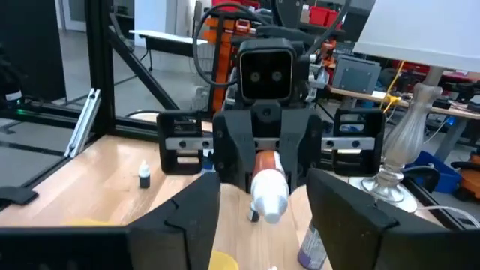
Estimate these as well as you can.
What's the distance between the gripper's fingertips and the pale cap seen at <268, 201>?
13 millimetres.
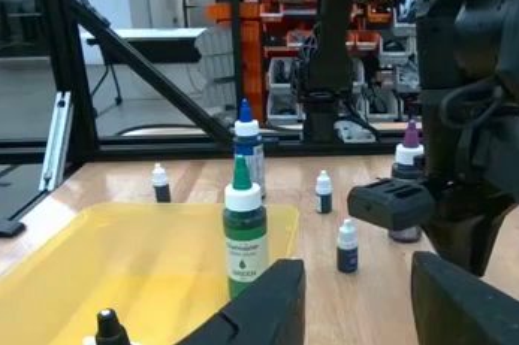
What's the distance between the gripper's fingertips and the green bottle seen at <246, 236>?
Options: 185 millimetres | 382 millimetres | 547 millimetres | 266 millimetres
266 millimetres
